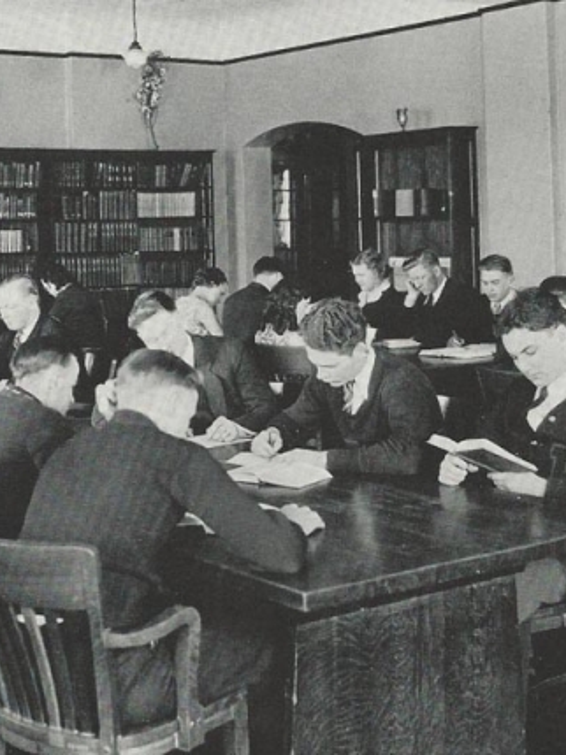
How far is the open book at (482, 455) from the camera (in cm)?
341.6
